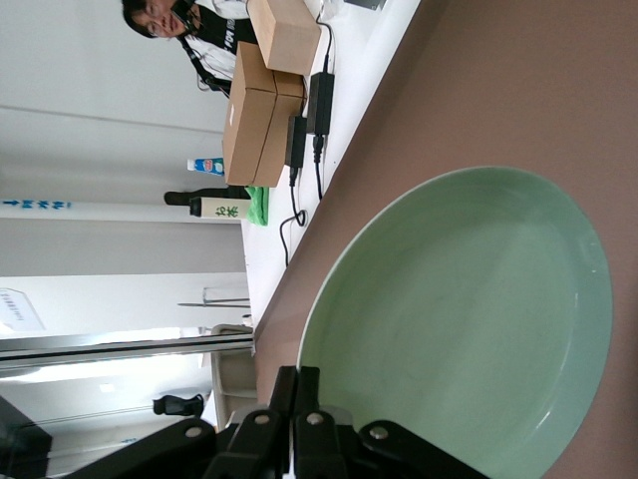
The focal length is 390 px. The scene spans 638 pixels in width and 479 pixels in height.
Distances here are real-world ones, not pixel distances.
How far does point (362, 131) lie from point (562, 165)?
0.34m

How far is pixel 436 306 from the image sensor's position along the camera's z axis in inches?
7.25

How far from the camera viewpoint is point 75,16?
1924 millimetres

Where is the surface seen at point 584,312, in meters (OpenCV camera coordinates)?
(0.131, 0.034, 0.191)

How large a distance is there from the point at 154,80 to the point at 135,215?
3.084ft

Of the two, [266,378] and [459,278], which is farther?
[266,378]

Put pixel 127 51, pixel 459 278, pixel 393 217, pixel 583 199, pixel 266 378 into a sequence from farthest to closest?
pixel 127 51 → pixel 266 378 → pixel 583 199 → pixel 459 278 → pixel 393 217

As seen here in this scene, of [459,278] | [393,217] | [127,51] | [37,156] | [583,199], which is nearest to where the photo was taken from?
[393,217]

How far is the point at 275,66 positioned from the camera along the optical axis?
0.78 m

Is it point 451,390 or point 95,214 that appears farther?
point 95,214

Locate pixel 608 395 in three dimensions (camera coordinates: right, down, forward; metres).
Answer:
(0.184, 0.098, 0.247)

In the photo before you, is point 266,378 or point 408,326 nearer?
point 408,326

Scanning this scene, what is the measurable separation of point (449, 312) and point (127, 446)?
0.14 m

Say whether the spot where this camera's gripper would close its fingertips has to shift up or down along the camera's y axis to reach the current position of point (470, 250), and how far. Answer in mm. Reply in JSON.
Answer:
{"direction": "up", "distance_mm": 59}

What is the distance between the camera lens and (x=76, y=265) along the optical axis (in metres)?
2.45

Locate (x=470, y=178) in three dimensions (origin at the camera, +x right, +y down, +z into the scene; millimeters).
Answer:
(62, -28, 162)

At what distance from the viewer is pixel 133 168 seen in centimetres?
260.3

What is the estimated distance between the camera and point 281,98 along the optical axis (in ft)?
2.65

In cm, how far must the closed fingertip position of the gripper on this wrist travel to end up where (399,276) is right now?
6.7

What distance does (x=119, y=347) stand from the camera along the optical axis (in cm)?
108.9

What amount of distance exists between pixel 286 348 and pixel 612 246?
75.3 cm

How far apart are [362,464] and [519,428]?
13.1cm

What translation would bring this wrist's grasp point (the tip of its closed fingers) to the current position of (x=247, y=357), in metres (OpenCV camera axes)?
(-0.243, 0.325, 1.147)

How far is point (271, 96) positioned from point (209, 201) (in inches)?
20.64

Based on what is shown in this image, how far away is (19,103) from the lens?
2183 millimetres

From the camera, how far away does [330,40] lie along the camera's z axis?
2.249ft

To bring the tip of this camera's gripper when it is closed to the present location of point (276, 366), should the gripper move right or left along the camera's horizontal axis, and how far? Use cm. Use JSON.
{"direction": "left", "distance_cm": 10.6}
